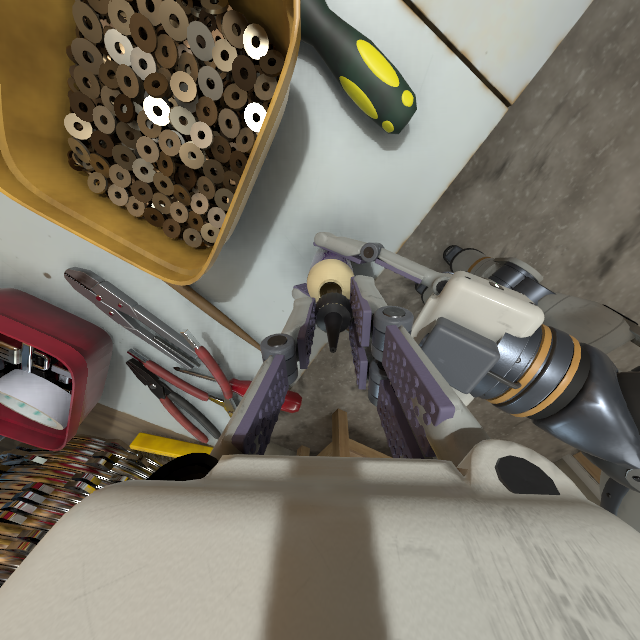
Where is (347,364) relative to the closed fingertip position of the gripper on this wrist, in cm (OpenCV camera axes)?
(14.7, 24.8, 114.4)

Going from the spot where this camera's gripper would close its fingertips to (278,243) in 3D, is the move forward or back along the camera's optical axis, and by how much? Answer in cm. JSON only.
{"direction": "forward", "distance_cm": 10.9}

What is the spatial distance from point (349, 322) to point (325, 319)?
0.61 inches

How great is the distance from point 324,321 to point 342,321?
1.1cm

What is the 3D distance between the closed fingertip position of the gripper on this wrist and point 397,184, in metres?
0.163

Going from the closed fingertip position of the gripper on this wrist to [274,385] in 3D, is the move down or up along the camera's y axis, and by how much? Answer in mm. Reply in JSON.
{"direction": "down", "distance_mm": 21}

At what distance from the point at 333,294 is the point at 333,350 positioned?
0.139 feet

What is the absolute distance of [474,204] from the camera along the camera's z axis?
874mm

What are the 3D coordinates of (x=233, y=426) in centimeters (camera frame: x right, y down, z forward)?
(-2.4, 2.9, 6.2)

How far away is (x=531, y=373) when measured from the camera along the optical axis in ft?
0.422

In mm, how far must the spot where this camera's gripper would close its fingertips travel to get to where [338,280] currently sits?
48

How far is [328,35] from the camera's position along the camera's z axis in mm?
152

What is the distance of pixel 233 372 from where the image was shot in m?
0.329

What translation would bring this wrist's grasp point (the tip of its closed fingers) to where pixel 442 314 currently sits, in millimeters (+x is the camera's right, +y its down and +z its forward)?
(72, -5, 17)

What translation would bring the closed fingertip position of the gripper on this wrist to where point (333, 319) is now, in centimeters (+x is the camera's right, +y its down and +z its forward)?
(0.0, -0.2, -0.4)

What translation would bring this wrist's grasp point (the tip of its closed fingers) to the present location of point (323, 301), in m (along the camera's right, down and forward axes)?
(-0.005, -0.013, 0.004)

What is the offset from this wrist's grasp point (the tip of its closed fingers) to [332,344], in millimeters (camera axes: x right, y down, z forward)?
(-1, 10, -20)

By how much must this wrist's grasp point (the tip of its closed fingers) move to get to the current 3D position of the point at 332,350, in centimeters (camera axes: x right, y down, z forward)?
(-0.1, 1.3, -2.1)

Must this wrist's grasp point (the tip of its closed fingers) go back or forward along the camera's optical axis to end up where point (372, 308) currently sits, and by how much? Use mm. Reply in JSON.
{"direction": "back", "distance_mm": 30}

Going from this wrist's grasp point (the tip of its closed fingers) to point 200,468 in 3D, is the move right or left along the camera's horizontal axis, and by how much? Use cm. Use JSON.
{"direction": "left", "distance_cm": 3.4}
